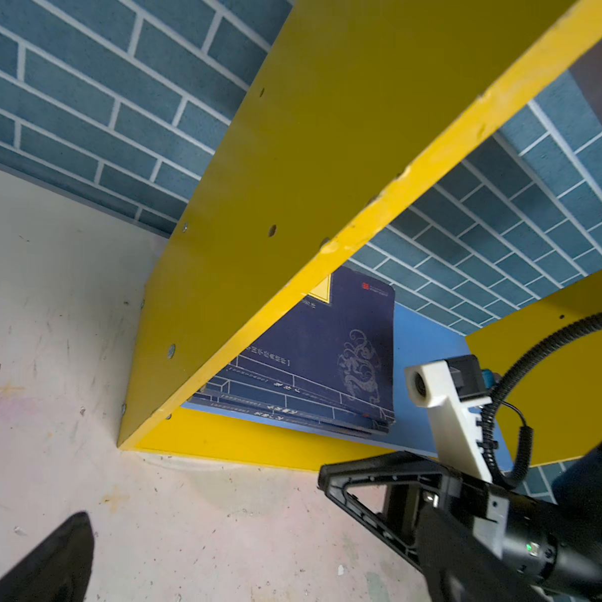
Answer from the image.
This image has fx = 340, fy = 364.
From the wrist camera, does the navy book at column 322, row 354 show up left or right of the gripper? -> right
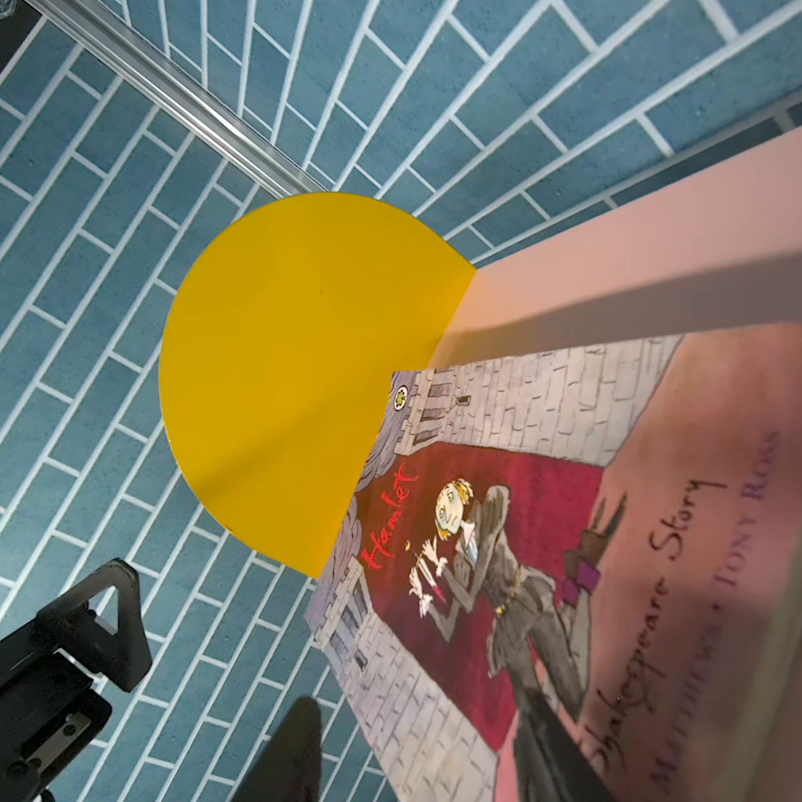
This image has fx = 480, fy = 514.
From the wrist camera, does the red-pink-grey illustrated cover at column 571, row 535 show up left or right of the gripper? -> right
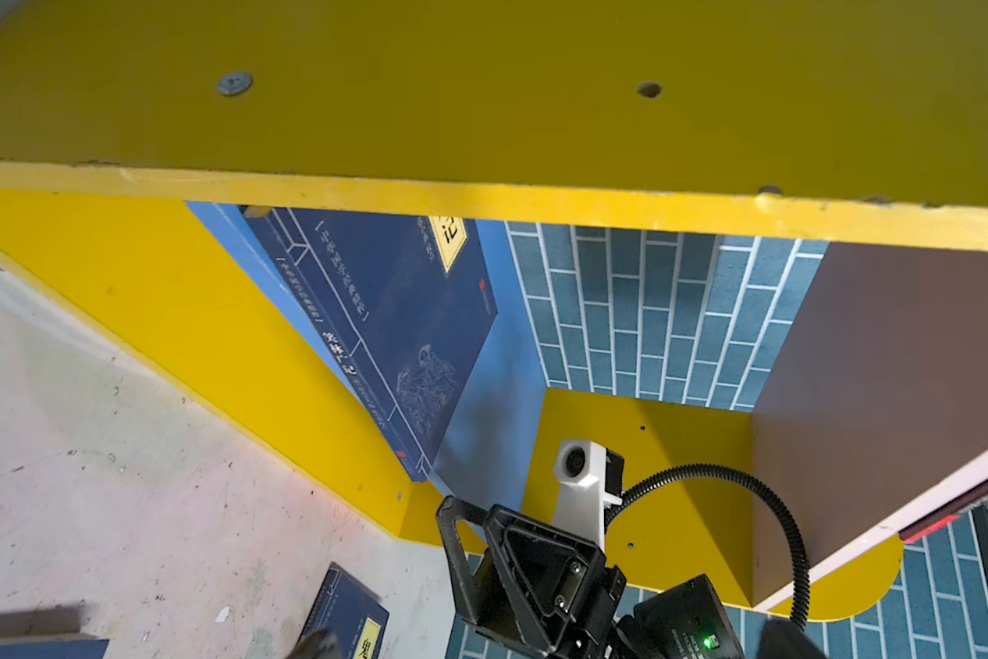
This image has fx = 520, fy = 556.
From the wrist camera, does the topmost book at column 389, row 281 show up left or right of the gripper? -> left
